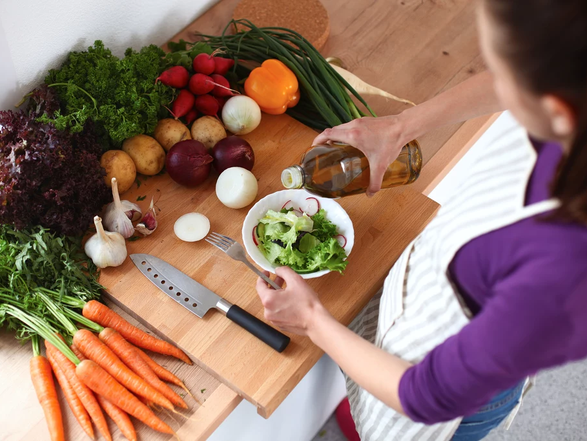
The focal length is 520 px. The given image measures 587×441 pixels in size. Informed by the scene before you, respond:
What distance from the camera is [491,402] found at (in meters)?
0.96

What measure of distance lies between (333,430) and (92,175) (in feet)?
4.03

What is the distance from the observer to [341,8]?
5.42 ft

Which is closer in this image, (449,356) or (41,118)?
(449,356)

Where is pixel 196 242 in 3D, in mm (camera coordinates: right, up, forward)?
(-210, -47, 1134)

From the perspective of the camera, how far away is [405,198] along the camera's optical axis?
121 cm

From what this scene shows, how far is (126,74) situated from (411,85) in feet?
2.53

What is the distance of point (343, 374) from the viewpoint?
1.35m

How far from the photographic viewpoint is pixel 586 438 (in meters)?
1.79

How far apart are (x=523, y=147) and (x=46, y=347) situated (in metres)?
0.89

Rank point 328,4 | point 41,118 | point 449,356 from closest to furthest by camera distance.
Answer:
point 449,356, point 41,118, point 328,4

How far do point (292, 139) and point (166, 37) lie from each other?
1.75ft

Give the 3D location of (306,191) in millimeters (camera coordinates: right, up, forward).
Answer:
(28, 62, 1133)

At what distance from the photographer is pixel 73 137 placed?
1080 millimetres

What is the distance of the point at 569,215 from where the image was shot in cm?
51

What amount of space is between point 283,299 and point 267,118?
1.96ft

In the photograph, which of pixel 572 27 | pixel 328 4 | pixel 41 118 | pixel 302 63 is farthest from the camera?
pixel 328 4

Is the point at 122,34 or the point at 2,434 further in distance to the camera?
the point at 122,34

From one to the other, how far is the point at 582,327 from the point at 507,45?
0.30m

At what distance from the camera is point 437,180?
129cm

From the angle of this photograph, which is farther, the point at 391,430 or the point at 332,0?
the point at 332,0

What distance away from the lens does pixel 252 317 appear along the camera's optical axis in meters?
0.99

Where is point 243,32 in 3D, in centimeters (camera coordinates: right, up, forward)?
(-14, 51, 140)
